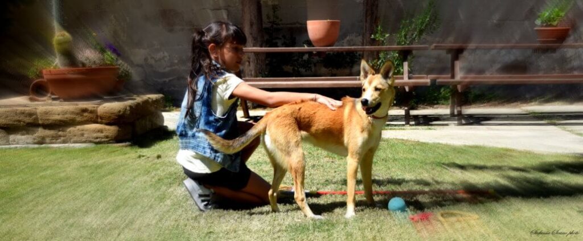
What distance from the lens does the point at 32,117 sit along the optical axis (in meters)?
5.46

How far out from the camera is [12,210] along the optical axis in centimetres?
349

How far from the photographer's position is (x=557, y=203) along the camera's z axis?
3314 millimetres

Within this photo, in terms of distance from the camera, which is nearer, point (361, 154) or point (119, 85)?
point (361, 154)

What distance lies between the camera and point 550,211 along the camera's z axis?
10.3 feet

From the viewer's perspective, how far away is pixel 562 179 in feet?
13.0

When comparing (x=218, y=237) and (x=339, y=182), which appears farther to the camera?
(x=339, y=182)

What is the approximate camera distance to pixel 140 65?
9.95m

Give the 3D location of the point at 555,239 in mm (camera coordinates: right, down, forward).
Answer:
(1307, 590, 2654)

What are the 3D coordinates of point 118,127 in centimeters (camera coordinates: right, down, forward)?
(-177, 8, 548)

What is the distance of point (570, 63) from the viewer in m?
2.77

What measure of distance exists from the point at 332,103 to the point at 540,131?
12.6 feet

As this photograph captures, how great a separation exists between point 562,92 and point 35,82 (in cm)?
545

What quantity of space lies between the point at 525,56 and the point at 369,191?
4.35ft

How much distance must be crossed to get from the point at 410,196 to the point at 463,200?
1.16 feet

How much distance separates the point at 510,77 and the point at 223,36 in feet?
6.33

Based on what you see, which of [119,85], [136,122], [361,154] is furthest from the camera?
[119,85]

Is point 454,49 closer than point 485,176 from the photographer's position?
No

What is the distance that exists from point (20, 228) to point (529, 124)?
5702 mm

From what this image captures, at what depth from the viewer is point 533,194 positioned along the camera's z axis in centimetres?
356

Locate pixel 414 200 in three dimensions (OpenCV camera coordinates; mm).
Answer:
(809, 527, 3516)

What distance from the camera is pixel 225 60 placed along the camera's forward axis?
3289 mm

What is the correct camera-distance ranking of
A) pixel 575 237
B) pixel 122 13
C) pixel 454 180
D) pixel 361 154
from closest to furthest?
pixel 575 237 → pixel 361 154 → pixel 454 180 → pixel 122 13
